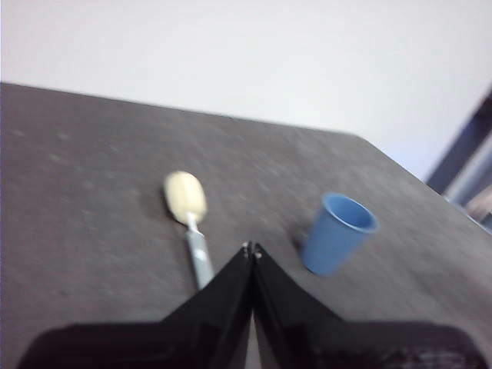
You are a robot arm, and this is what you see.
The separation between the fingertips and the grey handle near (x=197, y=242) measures 34.6 cm.
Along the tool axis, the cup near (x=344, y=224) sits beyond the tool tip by 30.8 cm.
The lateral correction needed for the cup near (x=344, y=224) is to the right.
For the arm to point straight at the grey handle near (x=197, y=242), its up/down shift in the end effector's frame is 16.4 cm down.
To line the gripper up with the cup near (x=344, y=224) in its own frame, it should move 12.4 cm right and 14.4 cm down.
